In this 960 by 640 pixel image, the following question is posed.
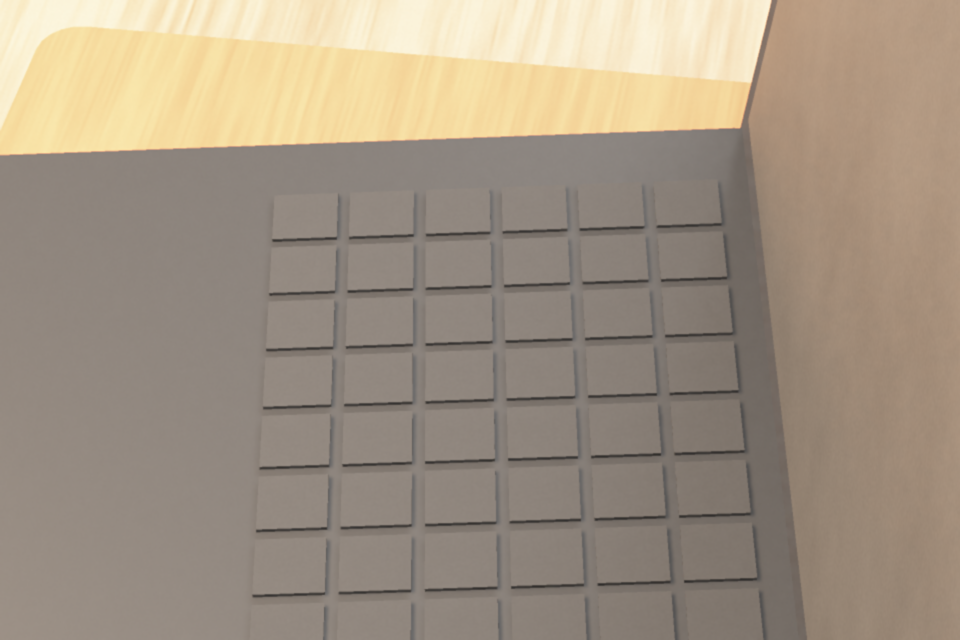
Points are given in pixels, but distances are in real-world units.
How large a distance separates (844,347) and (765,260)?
97mm

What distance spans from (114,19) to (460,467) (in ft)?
0.676

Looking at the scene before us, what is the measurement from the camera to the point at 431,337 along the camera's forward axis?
712 mm

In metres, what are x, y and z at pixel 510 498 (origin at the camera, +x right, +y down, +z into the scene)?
(0.007, 0.040, 0.675)

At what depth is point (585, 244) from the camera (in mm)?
733

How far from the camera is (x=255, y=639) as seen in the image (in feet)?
2.128

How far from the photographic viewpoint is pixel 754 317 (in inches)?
28.11

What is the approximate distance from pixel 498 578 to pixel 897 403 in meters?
0.125

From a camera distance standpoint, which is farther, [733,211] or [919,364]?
[733,211]

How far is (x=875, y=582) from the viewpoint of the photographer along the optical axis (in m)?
0.575

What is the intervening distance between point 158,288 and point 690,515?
0.486ft

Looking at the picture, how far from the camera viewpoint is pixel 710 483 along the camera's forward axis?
2.216 feet

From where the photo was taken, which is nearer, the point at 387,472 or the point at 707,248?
the point at 387,472

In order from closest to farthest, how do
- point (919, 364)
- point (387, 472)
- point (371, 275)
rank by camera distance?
1. point (919, 364)
2. point (387, 472)
3. point (371, 275)

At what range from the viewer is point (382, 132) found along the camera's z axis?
0.785 metres

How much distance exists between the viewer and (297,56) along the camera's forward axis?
0.808 meters

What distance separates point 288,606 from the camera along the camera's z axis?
0.655 meters

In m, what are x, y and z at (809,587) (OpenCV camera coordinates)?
(0.070, 0.057, 0.635)

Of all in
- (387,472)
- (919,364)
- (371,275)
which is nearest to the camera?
(919,364)

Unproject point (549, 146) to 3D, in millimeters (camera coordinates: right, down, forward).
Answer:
(18, -44, 760)

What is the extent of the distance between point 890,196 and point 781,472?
10.7 centimetres

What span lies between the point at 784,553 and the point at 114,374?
0.544ft
